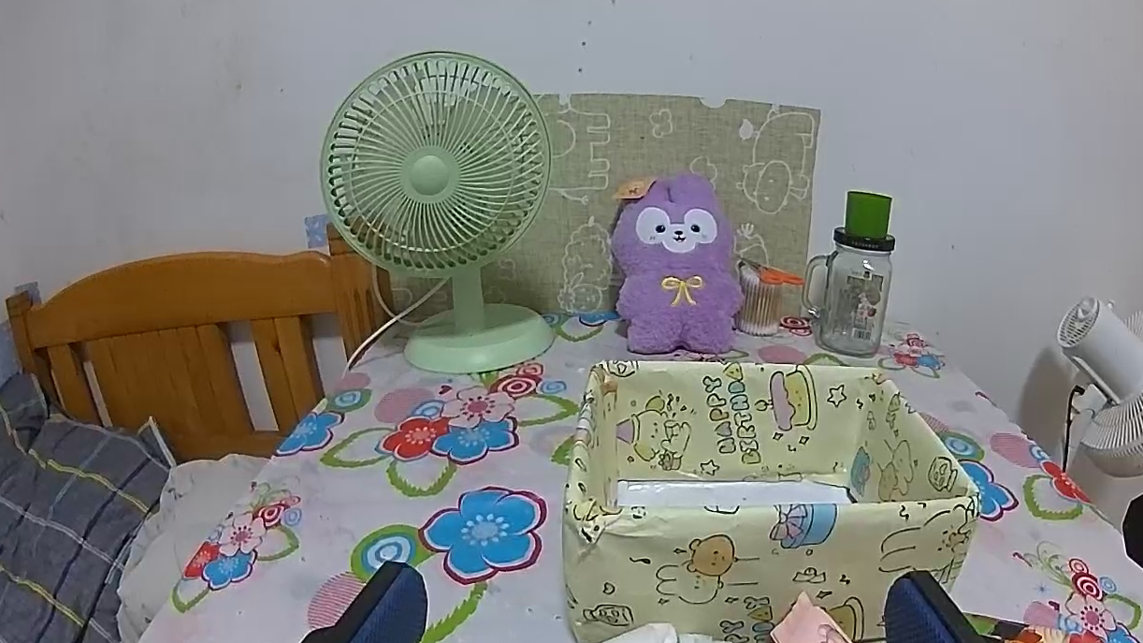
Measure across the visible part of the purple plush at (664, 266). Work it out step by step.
Real size ≈ 12.6 cm
Edges: (622, 271), (733, 260)
Apparent size = √((733 − 622)² + (271 − 260)²) = 112 px
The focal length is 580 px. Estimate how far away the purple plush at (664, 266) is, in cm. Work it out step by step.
Distance from the camera = focal length × real size ÷ apparent size = 580 × 12.6 ÷ 112 = 65.2 cm
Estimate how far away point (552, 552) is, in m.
0.35
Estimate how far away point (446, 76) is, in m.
0.41
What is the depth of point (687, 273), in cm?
60.9
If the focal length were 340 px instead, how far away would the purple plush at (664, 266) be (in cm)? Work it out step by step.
Distance from the camera = focal length × real size ÷ apparent size = 340 × 12.6 ÷ 112 = 38.2 cm
